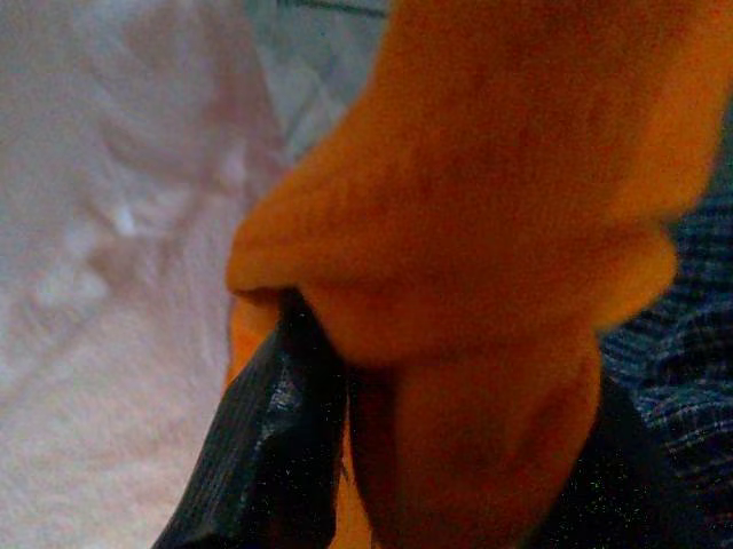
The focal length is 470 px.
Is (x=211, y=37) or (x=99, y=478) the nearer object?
(x=99, y=478)

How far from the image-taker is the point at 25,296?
0.76 metres

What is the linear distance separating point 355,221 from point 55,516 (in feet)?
2.69

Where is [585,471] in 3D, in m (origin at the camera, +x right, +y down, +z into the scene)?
(0.025, 0.024, 0.054)

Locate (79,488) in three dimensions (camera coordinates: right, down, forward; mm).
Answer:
(-418, 317, 667)

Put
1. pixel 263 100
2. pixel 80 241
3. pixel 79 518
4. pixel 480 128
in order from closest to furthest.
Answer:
pixel 480 128, pixel 79 518, pixel 80 241, pixel 263 100

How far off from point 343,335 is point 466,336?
0.055ft

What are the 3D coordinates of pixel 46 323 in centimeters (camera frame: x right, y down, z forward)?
(-52.2, 8.7, 74.7)

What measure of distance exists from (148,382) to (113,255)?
0.23 meters

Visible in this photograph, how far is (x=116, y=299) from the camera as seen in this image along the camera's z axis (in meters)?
0.77

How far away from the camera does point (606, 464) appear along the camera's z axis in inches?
2.13

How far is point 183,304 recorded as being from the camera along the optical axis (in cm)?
77.9

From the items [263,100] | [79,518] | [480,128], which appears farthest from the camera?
[263,100]

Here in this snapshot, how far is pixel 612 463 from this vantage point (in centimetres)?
5.4

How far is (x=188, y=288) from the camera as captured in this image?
78.9 cm

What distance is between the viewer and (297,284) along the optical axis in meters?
0.07

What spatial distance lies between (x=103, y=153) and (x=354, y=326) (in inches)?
38.42

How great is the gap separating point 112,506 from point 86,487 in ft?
0.16

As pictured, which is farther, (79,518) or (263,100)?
(263,100)

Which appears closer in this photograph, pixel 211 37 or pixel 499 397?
pixel 499 397

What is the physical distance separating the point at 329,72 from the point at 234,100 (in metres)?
0.21

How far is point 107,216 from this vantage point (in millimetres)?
824

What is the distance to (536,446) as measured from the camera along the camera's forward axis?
0.06 metres
